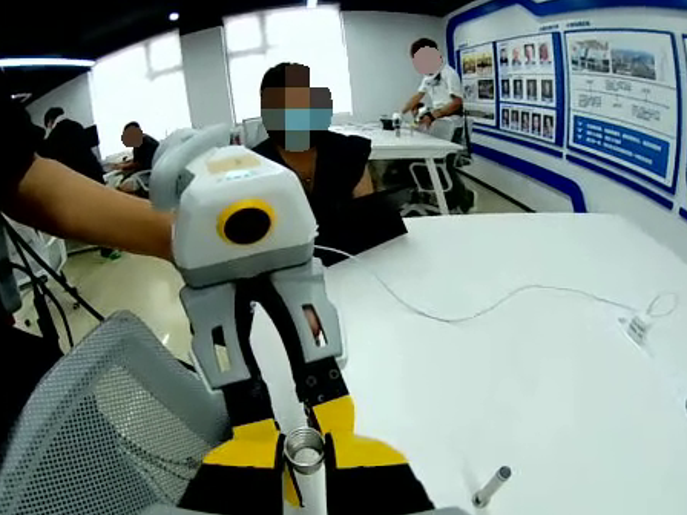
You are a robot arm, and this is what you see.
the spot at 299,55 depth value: 385.4 cm.
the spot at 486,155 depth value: 368.3 cm.
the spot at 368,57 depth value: 390.2 cm.
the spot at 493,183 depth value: 366.2 cm.
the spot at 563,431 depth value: 24.5 cm.
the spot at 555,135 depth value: 233.8 cm.
